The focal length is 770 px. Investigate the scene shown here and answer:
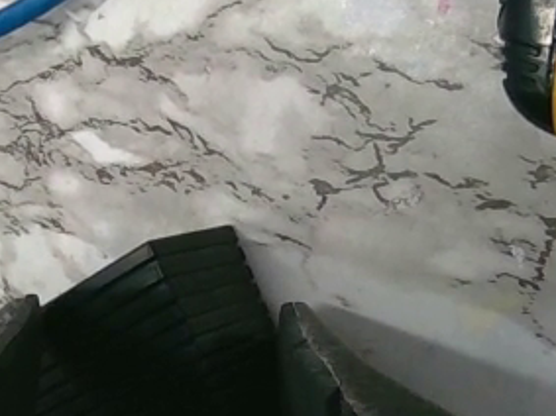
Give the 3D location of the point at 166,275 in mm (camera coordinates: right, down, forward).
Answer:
(-20, 12, 133)

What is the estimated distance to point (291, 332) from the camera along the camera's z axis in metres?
0.128

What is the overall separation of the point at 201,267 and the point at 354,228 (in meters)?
0.030

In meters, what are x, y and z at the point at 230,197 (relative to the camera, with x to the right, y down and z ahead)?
(-0.010, -0.002, 0.159)

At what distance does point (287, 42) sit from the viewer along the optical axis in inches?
5.94

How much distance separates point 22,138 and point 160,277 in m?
0.074

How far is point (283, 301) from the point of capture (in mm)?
154

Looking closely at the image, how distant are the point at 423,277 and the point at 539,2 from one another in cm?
5.1

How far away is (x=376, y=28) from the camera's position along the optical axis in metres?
0.142

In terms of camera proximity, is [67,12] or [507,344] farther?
[67,12]

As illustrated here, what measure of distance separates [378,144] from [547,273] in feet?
0.119

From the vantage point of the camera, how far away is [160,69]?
6.52 inches

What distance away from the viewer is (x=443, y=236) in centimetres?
13.9

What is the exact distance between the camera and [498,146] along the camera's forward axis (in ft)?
0.439

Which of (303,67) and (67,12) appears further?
(67,12)

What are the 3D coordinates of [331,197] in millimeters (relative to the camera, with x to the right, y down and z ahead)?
(10, -2, 148)

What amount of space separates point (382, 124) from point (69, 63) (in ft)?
0.257

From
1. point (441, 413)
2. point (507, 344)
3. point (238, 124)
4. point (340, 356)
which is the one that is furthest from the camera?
point (238, 124)

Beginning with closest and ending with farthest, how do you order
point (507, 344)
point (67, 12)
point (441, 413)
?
point (441, 413) < point (507, 344) < point (67, 12)

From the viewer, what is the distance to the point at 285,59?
0.151m

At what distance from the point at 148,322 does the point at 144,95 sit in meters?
0.056

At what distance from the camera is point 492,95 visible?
134 mm

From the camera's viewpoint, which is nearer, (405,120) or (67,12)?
(405,120)
